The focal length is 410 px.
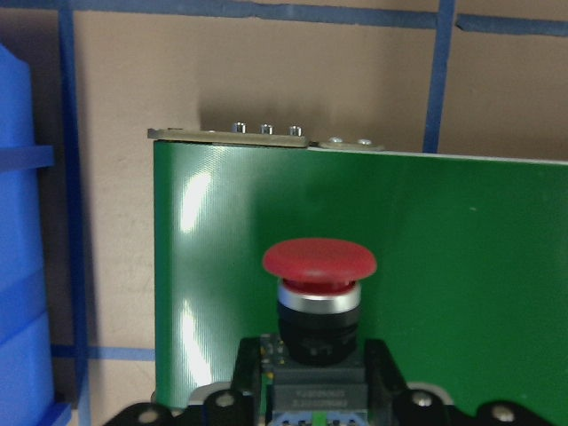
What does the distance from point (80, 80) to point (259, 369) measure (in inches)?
8.92

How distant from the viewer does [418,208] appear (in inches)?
8.46

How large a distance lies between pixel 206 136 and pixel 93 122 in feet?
0.369

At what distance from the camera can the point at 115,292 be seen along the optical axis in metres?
0.297

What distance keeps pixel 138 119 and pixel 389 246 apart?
181 mm

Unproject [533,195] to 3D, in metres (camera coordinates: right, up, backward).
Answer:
(0.129, 0.010, -0.214)

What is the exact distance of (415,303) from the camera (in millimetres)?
225

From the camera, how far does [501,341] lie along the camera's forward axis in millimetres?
229

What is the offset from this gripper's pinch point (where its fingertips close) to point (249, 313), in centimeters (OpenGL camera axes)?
(-3.2, 0.3, -6.6)

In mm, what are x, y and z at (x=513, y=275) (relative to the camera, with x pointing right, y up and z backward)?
(123, -33, -222)

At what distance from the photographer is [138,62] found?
266 mm

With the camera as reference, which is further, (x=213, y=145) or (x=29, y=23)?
(x=29, y=23)

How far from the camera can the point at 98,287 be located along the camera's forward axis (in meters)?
0.296

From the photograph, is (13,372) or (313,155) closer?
(313,155)

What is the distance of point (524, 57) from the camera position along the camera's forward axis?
26.4cm

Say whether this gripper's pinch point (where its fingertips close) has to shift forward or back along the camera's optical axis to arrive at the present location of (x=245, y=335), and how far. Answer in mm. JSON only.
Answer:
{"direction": "forward", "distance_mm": 68}

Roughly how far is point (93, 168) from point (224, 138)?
0.123 meters

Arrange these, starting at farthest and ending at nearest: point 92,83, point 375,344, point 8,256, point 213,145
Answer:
point 92,83 → point 8,256 → point 213,145 → point 375,344

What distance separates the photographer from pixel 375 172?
211 millimetres

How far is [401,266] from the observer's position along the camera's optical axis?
0.221 meters

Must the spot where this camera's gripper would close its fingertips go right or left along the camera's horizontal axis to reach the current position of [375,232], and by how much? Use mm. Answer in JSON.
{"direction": "right", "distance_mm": 35}

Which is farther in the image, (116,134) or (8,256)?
(116,134)

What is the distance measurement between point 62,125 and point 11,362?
0.154 metres

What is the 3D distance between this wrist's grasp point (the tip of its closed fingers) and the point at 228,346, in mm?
84

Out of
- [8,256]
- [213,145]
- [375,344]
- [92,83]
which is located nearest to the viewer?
[375,344]

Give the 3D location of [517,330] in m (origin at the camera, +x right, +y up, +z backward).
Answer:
(0.128, -0.064, -0.228)

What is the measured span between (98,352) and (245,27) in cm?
25.3
